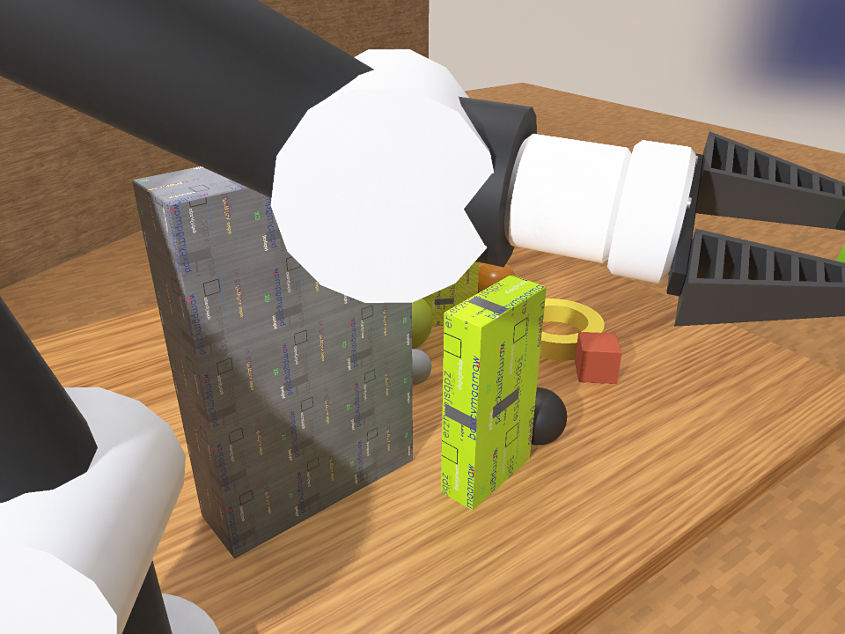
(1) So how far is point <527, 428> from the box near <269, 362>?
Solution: Around 25.9 centimeters
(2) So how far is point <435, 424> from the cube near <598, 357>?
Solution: Around 20.0 centimeters
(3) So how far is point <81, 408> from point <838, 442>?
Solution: Around 209.4 centimeters
